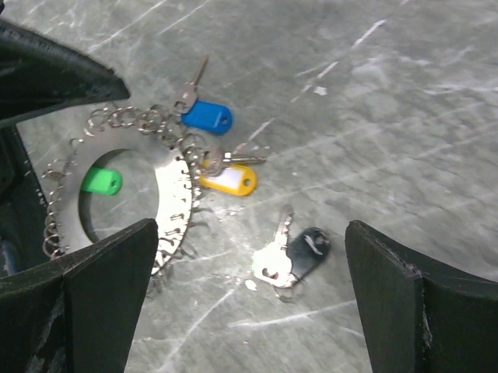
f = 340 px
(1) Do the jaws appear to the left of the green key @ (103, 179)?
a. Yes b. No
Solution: b
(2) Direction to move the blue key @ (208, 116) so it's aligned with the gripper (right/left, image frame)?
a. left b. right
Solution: b
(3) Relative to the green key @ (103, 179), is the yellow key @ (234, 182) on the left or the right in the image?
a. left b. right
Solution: b
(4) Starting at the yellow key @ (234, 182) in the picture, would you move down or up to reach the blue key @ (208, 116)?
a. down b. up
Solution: b
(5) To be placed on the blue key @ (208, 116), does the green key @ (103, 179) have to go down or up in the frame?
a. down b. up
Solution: b
